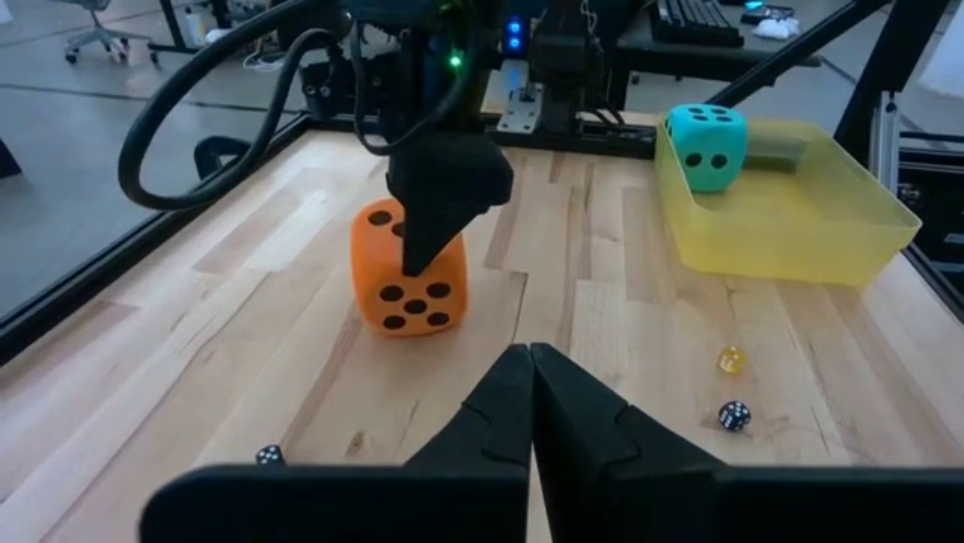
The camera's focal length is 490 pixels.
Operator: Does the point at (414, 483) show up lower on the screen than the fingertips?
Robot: yes
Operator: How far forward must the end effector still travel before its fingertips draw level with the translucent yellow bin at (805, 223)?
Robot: 0.300 m
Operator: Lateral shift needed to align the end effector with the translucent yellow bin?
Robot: 0.255 m to the right
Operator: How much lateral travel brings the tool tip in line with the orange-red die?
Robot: 0.067 m to the left
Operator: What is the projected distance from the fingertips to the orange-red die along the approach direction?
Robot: 0.233 m
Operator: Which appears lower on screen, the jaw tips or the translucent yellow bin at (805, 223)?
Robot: the jaw tips
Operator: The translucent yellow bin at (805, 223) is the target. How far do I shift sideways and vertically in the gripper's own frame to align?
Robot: 0.255 m to the right, then 0.042 m down
